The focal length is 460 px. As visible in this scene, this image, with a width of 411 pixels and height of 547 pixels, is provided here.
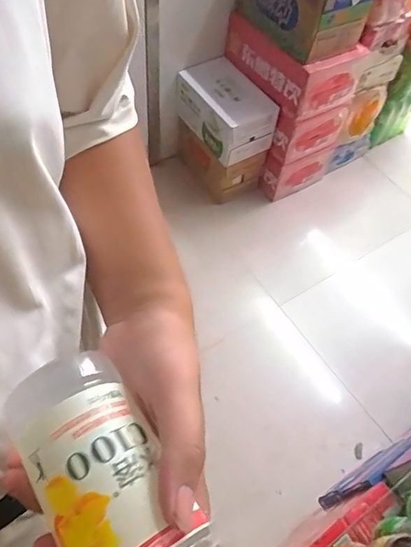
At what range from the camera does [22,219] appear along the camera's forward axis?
23.0 cm

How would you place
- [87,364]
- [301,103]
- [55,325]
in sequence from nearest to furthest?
[87,364], [55,325], [301,103]

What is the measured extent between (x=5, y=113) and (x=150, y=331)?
0.13 m

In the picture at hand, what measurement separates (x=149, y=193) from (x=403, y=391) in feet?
4.56

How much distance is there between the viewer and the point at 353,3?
4.272ft

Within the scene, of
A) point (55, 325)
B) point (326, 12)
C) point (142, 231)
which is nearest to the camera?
point (55, 325)

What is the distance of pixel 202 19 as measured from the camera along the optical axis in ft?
5.17

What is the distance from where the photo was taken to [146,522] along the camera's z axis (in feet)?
0.65

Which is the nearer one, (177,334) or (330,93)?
(177,334)

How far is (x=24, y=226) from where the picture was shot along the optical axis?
9.27 inches

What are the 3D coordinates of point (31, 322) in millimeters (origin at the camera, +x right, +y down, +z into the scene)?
(-101, 28, 264)

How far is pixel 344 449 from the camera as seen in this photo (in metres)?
1.34

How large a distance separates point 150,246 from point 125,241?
1.9 centimetres

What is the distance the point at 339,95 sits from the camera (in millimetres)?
1580

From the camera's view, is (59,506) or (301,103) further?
(301,103)

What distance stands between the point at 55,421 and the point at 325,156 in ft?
5.61

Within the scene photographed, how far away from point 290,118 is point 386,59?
46.8cm

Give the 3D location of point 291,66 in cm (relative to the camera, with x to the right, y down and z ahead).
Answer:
(27.0, -65.4, 142.6)

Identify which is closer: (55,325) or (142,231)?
(55,325)

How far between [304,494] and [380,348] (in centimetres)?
78.7

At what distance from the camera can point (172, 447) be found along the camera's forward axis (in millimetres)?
211

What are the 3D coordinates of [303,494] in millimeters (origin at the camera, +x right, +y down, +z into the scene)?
(271, 614, 1300)

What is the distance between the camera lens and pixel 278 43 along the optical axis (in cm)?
145.6
